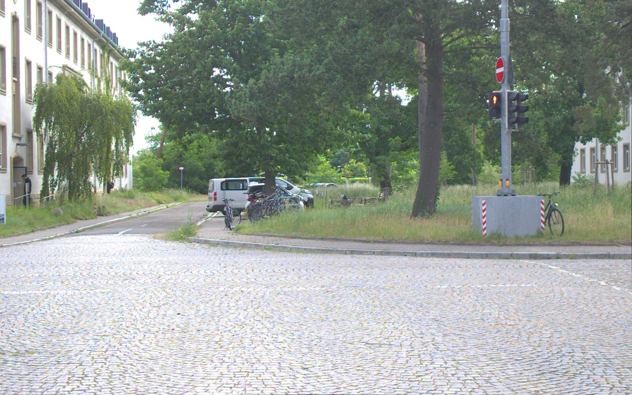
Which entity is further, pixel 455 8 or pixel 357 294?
pixel 455 8

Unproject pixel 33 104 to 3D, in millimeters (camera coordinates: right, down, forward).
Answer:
(-13623, -4282, 54769)

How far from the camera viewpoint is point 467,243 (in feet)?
83.8

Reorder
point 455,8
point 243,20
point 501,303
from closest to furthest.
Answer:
point 501,303 → point 455,8 → point 243,20

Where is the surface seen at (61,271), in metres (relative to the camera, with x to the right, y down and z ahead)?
(-4.34, 1.33, 19.41)

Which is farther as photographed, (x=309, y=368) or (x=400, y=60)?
(x=400, y=60)

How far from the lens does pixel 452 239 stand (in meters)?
25.8

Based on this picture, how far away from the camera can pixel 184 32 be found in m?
49.4

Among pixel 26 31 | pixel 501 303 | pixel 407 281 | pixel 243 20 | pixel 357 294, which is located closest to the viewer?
pixel 501 303

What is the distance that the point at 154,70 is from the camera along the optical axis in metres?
45.7

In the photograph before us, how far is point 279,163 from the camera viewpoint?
45.5m

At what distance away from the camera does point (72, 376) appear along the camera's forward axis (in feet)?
29.0

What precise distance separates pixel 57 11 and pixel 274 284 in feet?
156

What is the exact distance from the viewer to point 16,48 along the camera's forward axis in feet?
168

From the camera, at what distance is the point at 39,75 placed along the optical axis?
56813 mm

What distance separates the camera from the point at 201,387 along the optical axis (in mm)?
8247

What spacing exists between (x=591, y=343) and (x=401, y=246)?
15.4 m

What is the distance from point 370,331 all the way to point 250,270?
775 centimetres

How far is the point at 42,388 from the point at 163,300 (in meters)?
6.17

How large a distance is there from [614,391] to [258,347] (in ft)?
11.3

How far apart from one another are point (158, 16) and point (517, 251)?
88.9 ft

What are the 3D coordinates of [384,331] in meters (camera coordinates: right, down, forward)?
(0.73, 1.41, 11.51)

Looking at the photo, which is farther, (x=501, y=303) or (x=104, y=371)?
(x=501, y=303)
